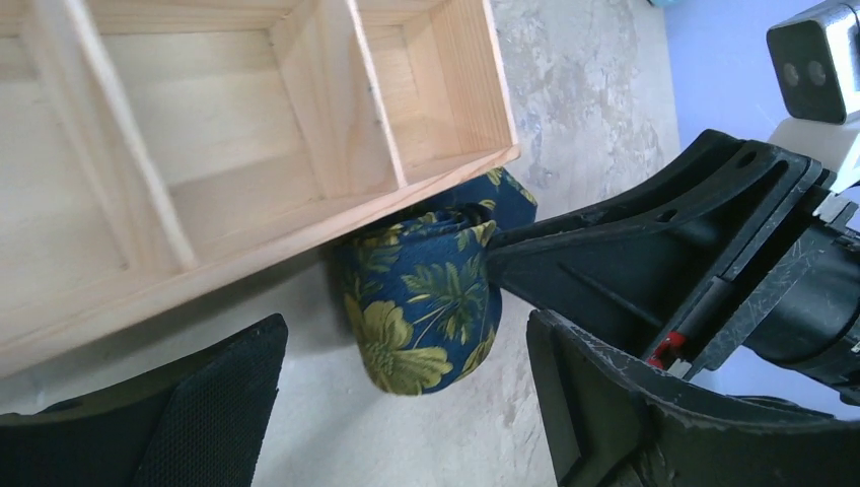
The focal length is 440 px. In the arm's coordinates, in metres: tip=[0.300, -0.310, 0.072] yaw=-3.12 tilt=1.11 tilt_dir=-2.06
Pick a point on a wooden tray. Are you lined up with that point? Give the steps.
Wooden tray: pixel (228, 127)
Spot straight below the gripper: (402, 320)
Error right in the picture ≈ -0.043 m
Error up in the picture ≈ 0.071 m
Picture right, in the arm's axes = (cos(yaw), sin(yaw)) = (cos(-3.12), sin(-3.12)) = (-1.000, -0.022)
Picture up, in the arm's axes = (-sin(yaw), cos(yaw)) = (0.022, -1.000)
Move = error right · picture right + error up · picture up = -0.043 · (-1.000, -0.022) + 0.071 · (0.022, -1.000) = (0.045, -0.070) m
Target = tip + move = (0.300, -0.310) + (0.045, -0.070) = (0.345, -0.380) m
Length of the move = √(0.045² + (-0.070)²) = 0.083 m
Lined up (within 0.02 m)? 0.083 ≥ 0.02, so no
